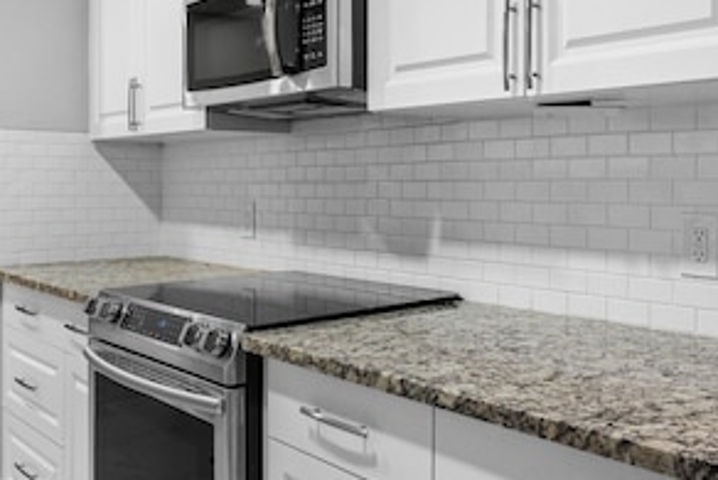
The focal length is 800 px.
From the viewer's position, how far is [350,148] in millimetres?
2484

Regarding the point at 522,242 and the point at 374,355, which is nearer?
the point at 374,355

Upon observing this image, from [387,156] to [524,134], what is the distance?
514 millimetres

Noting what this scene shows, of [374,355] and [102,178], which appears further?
[102,178]

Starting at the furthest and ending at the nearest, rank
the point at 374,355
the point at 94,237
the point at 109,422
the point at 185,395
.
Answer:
the point at 94,237 → the point at 109,422 → the point at 185,395 → the point at 374,355

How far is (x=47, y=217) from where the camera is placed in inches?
125

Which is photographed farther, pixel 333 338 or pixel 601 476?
pixel 333 338

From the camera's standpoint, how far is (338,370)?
1.41 metres

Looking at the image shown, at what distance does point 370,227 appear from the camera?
95.8 inches

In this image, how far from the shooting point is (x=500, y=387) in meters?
1.22

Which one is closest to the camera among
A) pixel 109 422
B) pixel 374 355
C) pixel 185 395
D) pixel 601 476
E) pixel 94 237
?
pixel 601 476

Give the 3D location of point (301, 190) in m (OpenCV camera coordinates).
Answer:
(-0.19, -0.17, 2.70)

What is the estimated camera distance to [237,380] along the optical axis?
1653mm

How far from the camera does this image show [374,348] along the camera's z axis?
1504mm

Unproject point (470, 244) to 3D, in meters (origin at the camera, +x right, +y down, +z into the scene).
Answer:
(0.30, 0.01, 2.12)

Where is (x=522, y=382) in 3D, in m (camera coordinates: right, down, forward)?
(0.26, 0.22, 1.25)

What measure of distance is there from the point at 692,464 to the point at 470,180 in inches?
50.6

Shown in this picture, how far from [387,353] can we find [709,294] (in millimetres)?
676

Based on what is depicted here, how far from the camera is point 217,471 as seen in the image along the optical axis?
1.69 metres

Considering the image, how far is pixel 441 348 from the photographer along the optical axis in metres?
1.50

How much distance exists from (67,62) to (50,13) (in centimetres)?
19

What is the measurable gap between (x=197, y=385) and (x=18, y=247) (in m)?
1.67

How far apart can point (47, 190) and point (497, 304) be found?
194 cm
